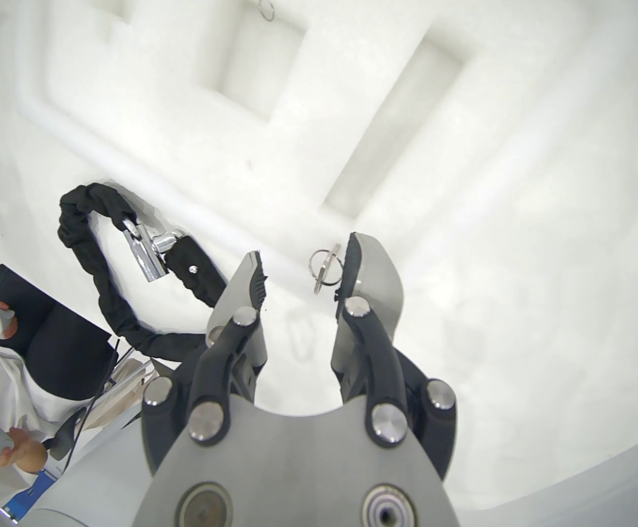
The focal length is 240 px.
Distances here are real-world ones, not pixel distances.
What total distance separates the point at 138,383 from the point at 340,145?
4.388ft

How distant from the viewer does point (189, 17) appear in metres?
0.11

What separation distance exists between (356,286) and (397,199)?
64 millimetres

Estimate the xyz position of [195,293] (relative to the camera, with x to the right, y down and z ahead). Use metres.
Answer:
(-0.116, 0.028, 0.221)

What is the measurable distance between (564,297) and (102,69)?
0.34 meters

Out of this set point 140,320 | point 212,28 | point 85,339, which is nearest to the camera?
point 212,28

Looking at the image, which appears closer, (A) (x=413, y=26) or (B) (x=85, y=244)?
(A) (x=413, y=26)

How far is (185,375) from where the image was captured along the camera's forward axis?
0.249 ft

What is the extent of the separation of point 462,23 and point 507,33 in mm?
19

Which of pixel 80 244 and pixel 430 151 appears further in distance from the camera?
pixel 80 244

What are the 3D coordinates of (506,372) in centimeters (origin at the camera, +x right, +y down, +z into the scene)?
(16.3, 9.5, 21.1)

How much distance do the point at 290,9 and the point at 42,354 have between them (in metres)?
0.88

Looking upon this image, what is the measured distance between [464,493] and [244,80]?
1.664ft

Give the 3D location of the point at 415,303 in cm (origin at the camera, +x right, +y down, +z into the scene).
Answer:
(7.7, 3.2, 19.8)

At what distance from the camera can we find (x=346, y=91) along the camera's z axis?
0.371 ft

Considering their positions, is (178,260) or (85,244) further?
(85,244)

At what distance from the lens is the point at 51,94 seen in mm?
134

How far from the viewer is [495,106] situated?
10.2 centimetres

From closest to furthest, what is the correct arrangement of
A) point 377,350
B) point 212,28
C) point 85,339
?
point 377,350 < point 212,28 < point 85,339

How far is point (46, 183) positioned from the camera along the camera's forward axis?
0.22 m

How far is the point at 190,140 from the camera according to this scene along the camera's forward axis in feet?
0.45

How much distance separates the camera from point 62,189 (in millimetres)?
219

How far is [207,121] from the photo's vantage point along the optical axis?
131 mm
